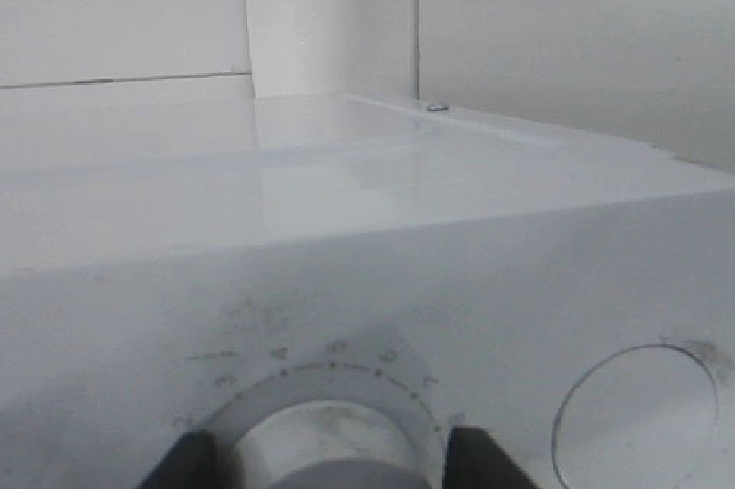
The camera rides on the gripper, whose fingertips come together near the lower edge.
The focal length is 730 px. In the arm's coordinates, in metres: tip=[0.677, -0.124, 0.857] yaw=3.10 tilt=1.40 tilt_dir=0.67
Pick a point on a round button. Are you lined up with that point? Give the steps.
Round button: at (631, 422)
Where the gripper would land if lowered vertically: (324, 487)
Offset right in the picture ≈ -0.003 m
Offset up in the picture ≈ -0.010 m (measured in the arm's xy plane; from this camera angle, the point appears above the landing spot)
Picture right, in the arm's axes = (cos(yaw), sin(yaw)) = (cos(3.10), sin(3.10)) = (-0.999, 0.042)
Picture up, in the arm's axes = (-sin(yaw), cos(yaw)) = (-0.042, -0.999)
Move = offset right × picture right + offset up × picture up = -0.003 × (-0.999, 0.042) + (-0.010) × (-0.042, -0.999) = (0.003, 0.010) m
New position = tip + move = (0.677, -0.124) + (0.003, 0.010) = (0.680, -0.114) m
Length of the move = √(0.003² + 0.010²) = 0.010 m
Lined up (within 0.02 m)? 0.010 < 0.02, so yes
